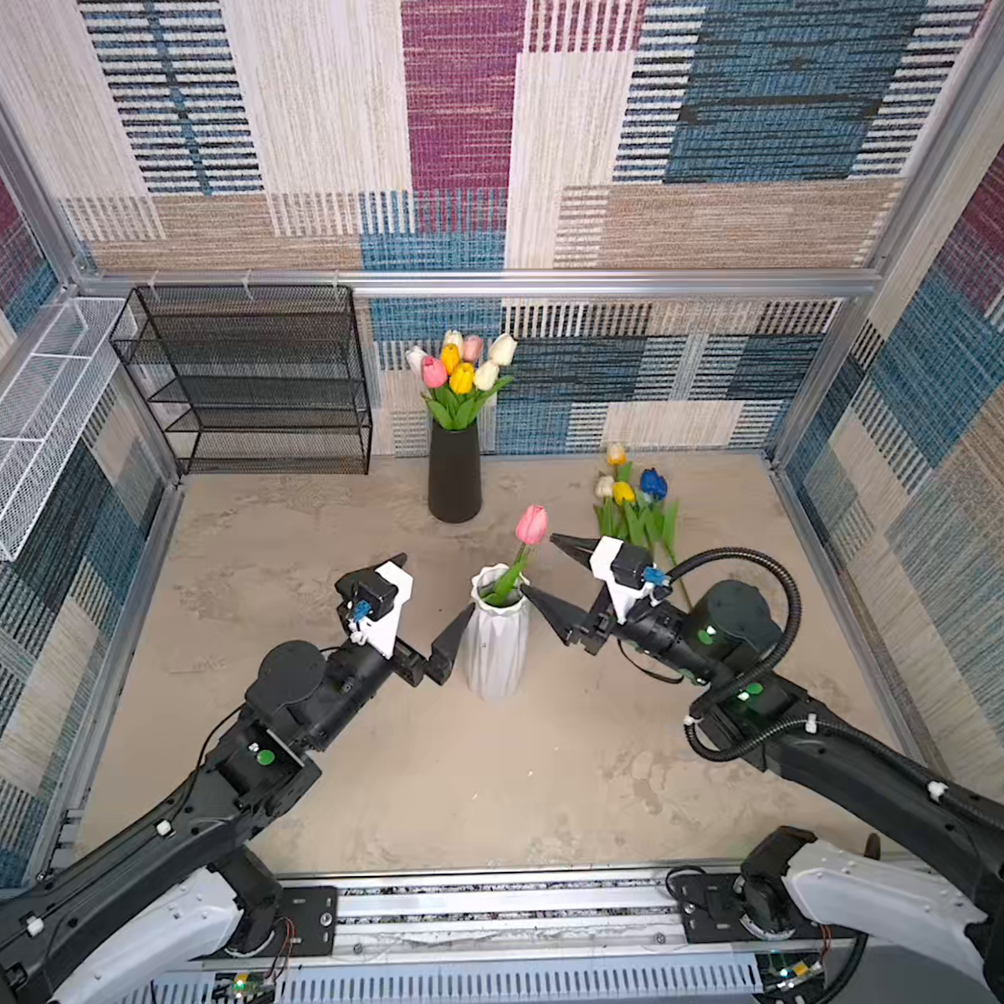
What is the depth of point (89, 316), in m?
0.946
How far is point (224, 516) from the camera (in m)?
1.159
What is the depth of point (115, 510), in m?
1.073
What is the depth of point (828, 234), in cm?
95.5
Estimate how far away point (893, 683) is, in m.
0.982
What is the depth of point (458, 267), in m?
0.977
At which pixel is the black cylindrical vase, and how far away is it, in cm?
(454, 483), 112.4 cm
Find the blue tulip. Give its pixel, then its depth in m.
(653, 483), 1.136 m
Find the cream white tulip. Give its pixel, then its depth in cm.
(504, 346), 93.1 cm
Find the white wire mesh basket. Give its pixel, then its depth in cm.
(75, 360), 89.1 cm
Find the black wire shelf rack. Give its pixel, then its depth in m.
(242, 380), 1.131 m
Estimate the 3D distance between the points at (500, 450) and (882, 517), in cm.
65.7
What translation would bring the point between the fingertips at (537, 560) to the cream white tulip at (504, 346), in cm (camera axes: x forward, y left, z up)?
24.8, 1.7, 29.9
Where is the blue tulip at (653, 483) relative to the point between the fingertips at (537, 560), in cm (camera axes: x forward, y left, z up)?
45.2, -26.6, 11.1
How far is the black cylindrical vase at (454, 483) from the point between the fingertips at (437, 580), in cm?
45.6
